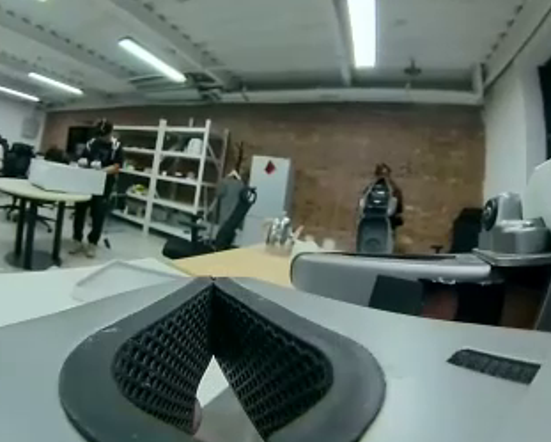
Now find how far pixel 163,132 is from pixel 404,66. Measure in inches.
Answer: About 149.0 in.
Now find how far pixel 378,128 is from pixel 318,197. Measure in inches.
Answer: About 51.0 in.
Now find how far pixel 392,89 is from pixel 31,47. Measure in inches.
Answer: About 225.7 in.
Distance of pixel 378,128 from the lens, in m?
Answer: About 3.651 m.
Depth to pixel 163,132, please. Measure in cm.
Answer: About 402.3 cm.
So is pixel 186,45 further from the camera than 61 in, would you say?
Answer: Yes.
